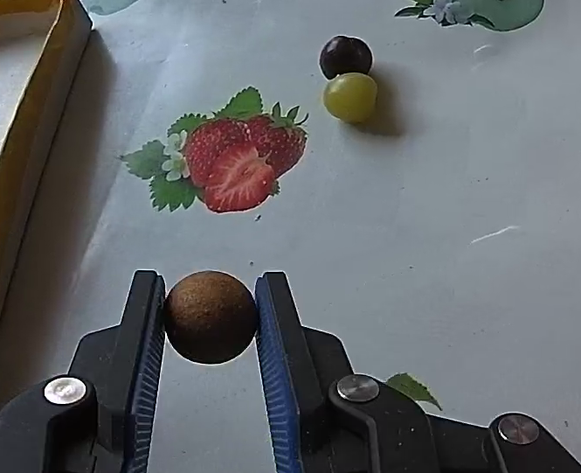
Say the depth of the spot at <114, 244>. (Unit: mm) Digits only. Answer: 250
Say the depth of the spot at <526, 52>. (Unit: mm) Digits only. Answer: 257
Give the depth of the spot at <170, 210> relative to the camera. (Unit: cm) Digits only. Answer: 25.4
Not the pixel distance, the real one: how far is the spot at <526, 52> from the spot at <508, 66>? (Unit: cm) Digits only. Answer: 1.5
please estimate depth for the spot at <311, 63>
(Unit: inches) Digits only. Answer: 11.0
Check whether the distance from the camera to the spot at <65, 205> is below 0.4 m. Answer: Yes
